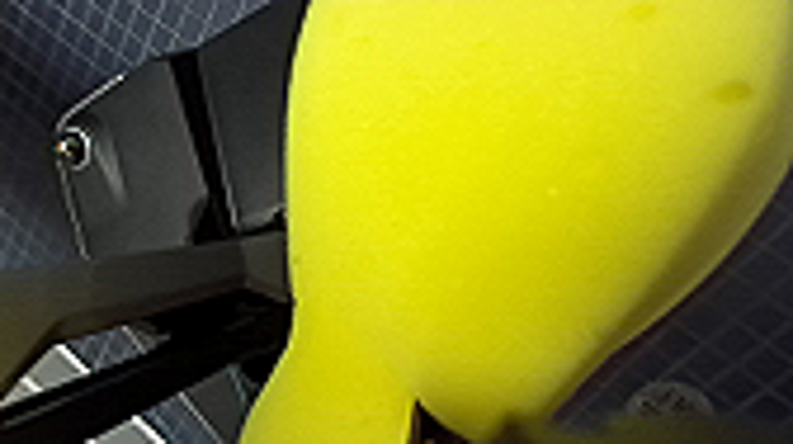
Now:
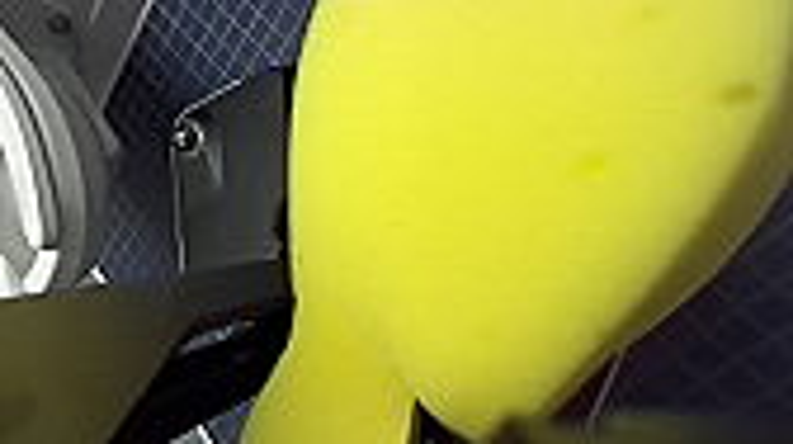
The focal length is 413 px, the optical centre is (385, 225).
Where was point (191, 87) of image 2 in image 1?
[58, 83]
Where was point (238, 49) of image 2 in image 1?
[108, 35]
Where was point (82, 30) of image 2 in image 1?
out of view
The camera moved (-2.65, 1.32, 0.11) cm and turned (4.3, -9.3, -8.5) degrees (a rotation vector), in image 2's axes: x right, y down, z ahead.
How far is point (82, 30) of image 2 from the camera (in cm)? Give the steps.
In image 1: out of view, so can't triangulate
Estimated depth ≈ 95.4 cm
